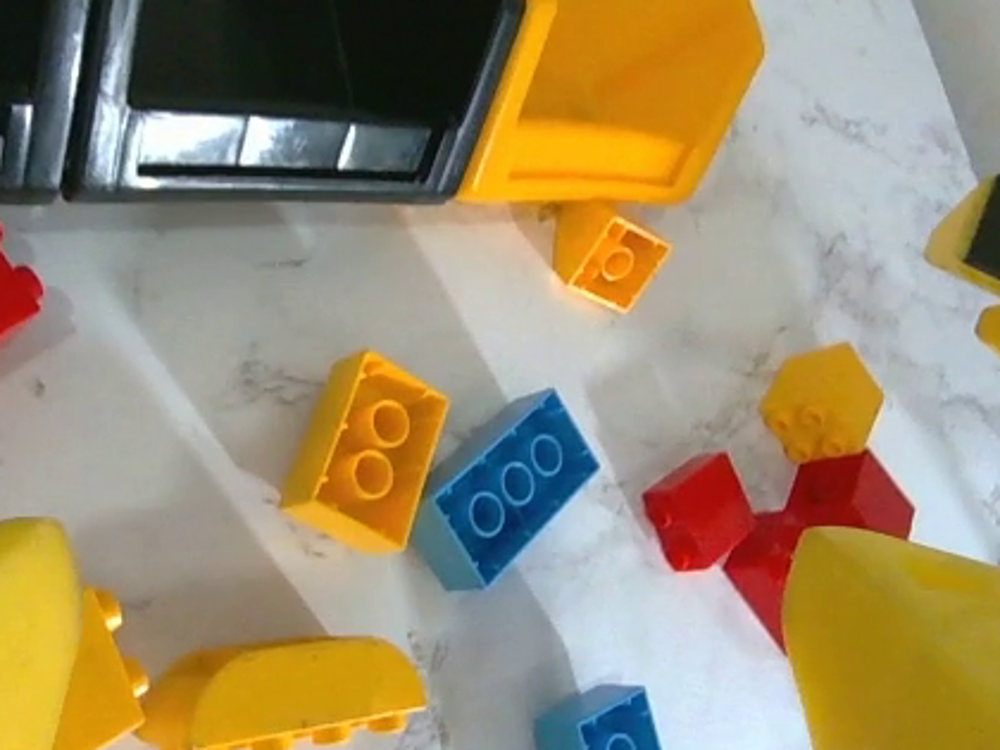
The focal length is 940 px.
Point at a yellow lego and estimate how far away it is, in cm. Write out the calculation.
Position in the image: (355, 486)
Edges: (336, 535), (404, 370)
Span in the image = √((404 - 336)² + (535 - 370)²) = 178 px
Physical span ≈ 5.0 cm
Distance = focal length · physical span / span in the image = 940 · 5.0 / 178 = 26.4 cm
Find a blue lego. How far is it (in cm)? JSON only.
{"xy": [598, 744], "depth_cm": 27.5}
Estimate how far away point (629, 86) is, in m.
0.375
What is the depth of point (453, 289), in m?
0.323
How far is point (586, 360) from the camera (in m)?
0.351
